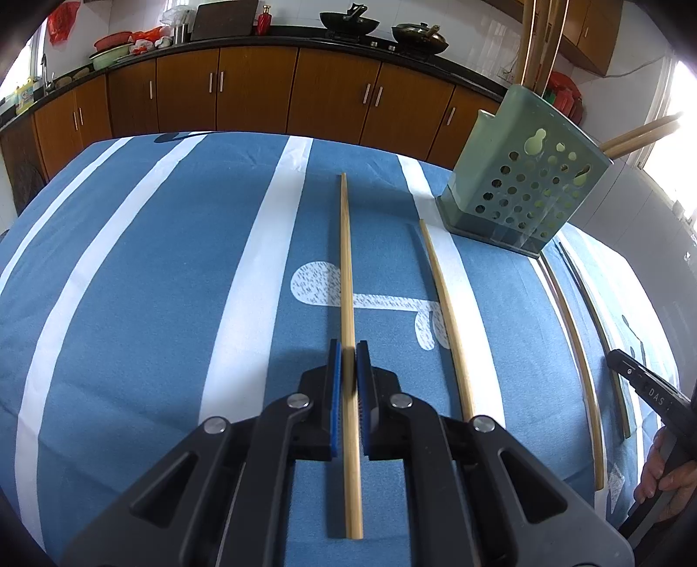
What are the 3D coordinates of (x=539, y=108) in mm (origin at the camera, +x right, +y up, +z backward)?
(135, 124, -120)

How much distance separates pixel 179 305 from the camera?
4.97 inches

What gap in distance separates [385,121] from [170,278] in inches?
52.48

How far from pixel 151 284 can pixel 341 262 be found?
0.121 m

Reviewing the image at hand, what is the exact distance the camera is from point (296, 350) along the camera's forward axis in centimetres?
12.8

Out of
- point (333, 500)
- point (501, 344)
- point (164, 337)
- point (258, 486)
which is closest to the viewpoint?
point (258, 486)

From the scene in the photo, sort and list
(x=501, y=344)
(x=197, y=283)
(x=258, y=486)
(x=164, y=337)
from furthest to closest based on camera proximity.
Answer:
(x=501, y=344), (x=197, y=283), (x=164, y=337), (x=258, y=486)

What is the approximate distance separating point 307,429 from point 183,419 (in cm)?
7.1

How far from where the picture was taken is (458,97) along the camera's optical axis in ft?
3.331

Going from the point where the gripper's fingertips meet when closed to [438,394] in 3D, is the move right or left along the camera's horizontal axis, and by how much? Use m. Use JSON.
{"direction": "right", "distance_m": 0.048}

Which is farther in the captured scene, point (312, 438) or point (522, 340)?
point (522, 340)

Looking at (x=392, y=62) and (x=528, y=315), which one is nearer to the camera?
(x=528, y=315)

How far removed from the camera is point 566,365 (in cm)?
15.8

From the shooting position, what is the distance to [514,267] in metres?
0.220

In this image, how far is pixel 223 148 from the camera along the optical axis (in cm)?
24.1

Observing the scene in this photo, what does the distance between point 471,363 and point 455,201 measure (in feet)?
0.477

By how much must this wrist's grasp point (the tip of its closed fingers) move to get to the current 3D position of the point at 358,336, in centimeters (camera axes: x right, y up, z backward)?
(0.6, 0.7, -1.0)

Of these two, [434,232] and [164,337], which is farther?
[434,232]

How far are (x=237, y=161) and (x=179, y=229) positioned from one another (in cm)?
10.6

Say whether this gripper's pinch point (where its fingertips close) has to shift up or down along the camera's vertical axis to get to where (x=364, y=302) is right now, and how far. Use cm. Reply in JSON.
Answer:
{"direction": "up", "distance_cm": 2.5}

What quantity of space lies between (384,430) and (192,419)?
0.086 m

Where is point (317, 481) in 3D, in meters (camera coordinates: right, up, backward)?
(-0.013, -0.083, -0.090)

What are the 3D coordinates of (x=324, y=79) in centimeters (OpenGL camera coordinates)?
(-10.9, 94.5, -96.7)

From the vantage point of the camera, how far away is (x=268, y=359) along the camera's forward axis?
0.399 feet

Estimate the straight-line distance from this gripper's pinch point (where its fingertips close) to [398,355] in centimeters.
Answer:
2.9

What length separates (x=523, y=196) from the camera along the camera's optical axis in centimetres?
18.8

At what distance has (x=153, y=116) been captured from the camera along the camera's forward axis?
95.2 centimetres
